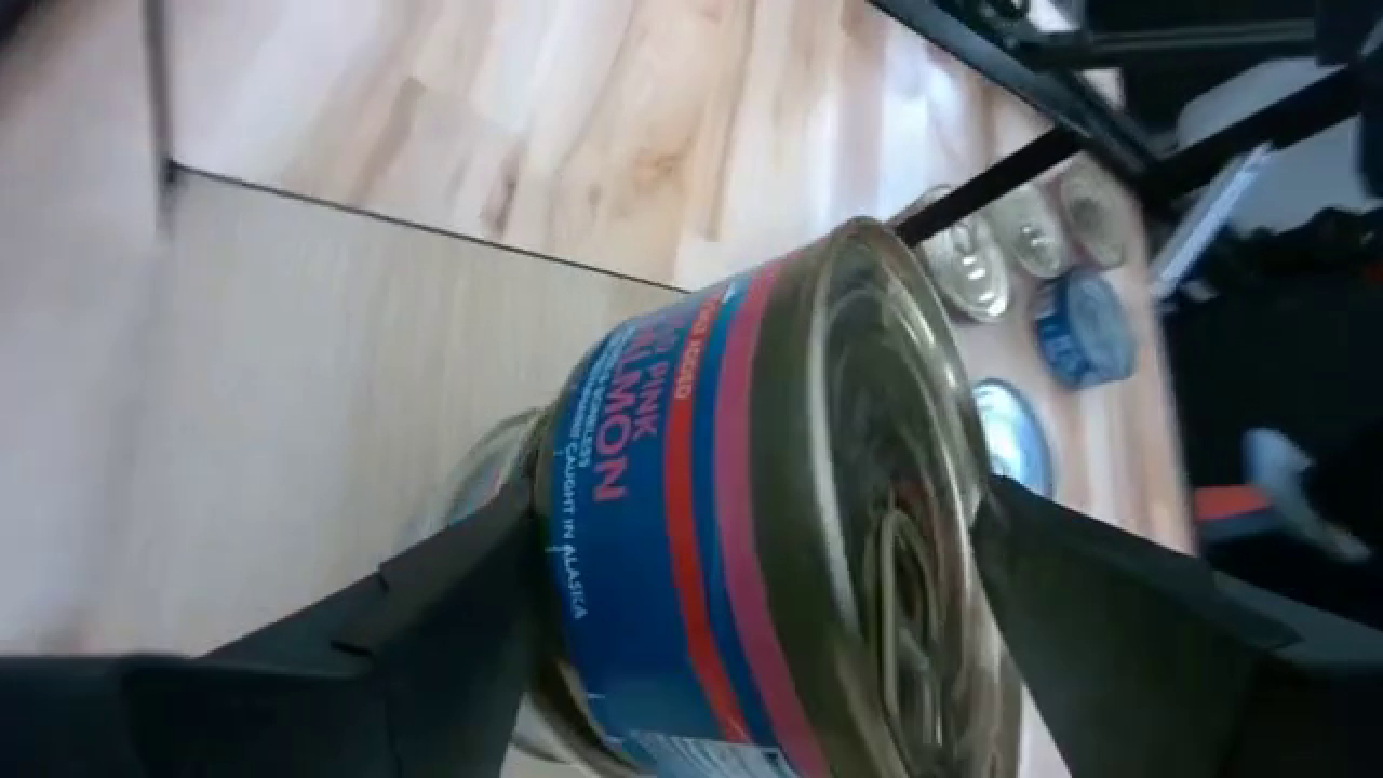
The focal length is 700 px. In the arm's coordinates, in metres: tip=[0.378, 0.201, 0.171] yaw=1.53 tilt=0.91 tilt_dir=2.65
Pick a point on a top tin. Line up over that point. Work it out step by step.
Top tin: pixel (755, 519)
Spot straight below the gripper: (762, 517)
Gap right in the picture ≈ -0.019 m
Gap up in the picture ≈ -0.009 m
Picture right, in the arm's axes = (cos(yaw), sin(yaw)) = (cos(1.53), sin(1.53)) = (0.041, 0.999)
Picture up, in the arm's axes = (-sin(yaw), cos(yaw)) = (-0.999, 0.041)
Move = gap right · picture right + gap up · picture up = -0.019 · (0.041, 0.999) + (-0.009) · (-0.999, 0.041) = (0.008, -0.019) m
Goal = tip + move = (0.378, 0.201) + (0.008, -0.019) = (0.386, 0.182) m
Distance to move = √(0.008² + (-0.019)²) = 0.021 m
Lined up before the move (within 0.02 m)? 0.021 ≥ 0.02, so no
